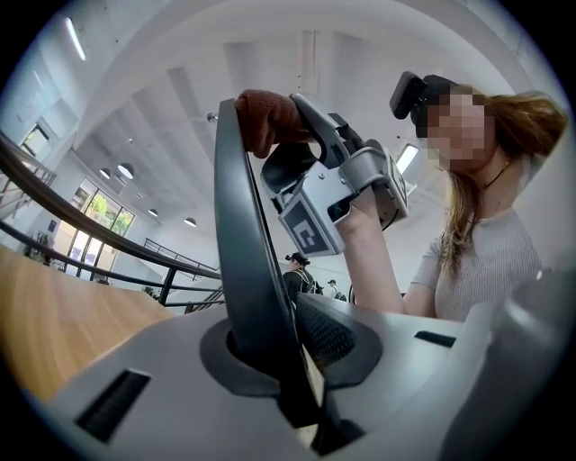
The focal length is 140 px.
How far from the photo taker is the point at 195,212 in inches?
250.09

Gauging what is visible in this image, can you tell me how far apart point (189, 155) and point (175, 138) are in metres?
0.687

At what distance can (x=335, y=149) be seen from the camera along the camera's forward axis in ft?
0.401

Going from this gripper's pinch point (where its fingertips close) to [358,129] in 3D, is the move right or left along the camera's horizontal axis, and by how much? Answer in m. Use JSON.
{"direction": "right", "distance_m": 1.234}

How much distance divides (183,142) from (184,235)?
187.40 inches

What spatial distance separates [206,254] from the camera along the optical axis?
243.47 inches

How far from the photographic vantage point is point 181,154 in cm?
334.0

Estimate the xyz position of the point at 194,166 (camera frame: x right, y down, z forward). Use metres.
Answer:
(-3.042, -2.089, 3.766)

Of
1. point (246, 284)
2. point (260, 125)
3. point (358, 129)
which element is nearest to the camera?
point (246, 284)

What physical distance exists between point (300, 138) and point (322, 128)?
0.109 ft

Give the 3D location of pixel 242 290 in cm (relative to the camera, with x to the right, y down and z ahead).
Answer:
(-2.7, 3.7, 7.6)

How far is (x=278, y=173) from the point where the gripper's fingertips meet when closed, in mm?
123

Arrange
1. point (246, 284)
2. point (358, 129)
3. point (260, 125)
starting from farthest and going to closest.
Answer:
1. point (358, 129)
2. point (260, 125)
3. point (246, 284)

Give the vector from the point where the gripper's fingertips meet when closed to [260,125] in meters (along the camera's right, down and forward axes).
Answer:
(-0.037, -0.166, 0.016)

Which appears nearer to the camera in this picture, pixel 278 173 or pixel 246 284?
pixel 246 284

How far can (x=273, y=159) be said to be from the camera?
0.147 metres

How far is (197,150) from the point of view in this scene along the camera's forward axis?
10.567 feet

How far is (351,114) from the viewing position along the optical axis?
171.7cm

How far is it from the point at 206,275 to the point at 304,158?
5.769 feet

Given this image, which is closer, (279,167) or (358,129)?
(279,167)

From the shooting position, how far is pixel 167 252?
5.475m

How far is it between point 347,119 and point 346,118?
0.072 feet

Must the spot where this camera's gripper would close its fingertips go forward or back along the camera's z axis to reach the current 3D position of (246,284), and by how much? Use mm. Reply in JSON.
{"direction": "back", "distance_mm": 33}

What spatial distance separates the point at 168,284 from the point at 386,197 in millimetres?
1440

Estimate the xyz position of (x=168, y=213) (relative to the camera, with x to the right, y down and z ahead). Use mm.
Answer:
(-6249, -813, 5857)

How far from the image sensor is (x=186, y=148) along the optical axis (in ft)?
10.318

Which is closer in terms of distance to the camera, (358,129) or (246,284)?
(246,284)
